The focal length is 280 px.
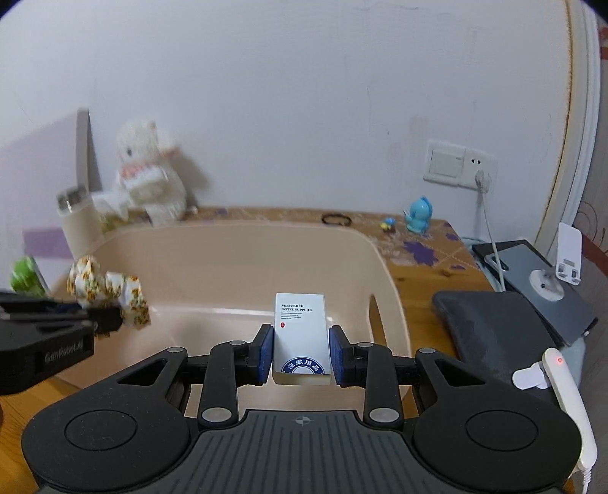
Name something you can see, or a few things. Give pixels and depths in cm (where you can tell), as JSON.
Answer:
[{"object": "black hair tie", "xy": [336, 219]}, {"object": "blue figurine", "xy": [419, 214], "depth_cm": 50.7}, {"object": "tiny toy", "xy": [388, 224], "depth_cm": 51.8}, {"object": "scrunchie", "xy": [108, 290], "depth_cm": 16.4}]

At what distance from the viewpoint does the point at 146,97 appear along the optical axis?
0.47m

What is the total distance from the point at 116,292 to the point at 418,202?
1.668 feet

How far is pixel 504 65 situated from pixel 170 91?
2.340 feet

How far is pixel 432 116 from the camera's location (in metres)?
0.47

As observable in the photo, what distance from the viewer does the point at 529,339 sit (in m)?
0.23

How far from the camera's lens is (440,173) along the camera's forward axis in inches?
21.04

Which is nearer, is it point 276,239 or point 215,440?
point 215,440

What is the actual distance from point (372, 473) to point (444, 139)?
612 mm

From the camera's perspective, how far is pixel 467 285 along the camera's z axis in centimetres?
39.8

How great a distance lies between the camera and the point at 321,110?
1.600 ft

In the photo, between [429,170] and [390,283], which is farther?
[429,170]

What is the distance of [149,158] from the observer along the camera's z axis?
45.5 cm

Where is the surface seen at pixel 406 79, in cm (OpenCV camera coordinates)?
(20.0, -36.0, 43.2)

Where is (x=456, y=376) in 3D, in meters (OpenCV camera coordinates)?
(0.049, 0.035, 0.076)

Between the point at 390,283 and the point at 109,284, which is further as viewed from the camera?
the point at 390,283

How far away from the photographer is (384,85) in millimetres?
446

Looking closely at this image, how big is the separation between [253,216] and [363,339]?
39.5 centimetres
